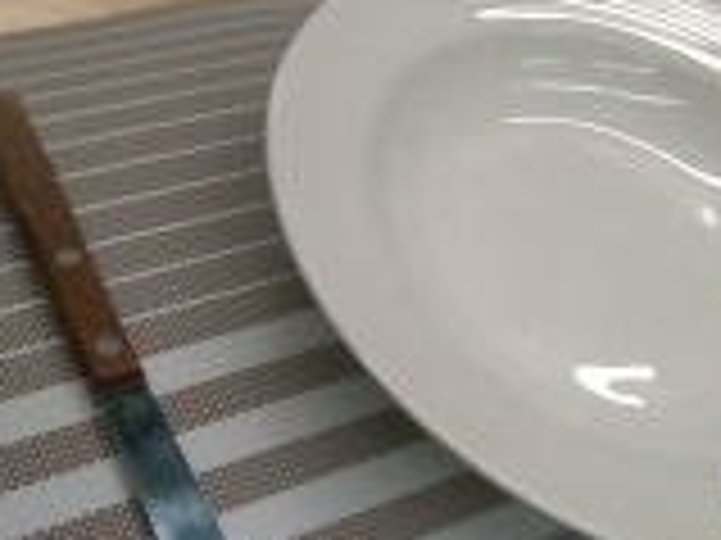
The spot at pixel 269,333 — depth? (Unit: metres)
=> 0.261 metres
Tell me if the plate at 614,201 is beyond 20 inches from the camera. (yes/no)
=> no
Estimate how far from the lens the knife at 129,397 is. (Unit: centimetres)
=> 23.2 centimetres
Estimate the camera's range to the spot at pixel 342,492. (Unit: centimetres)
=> 23.9 centimetres
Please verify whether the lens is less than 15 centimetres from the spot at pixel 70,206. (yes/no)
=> no
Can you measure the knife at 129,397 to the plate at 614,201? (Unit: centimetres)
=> 16.6 centimetres
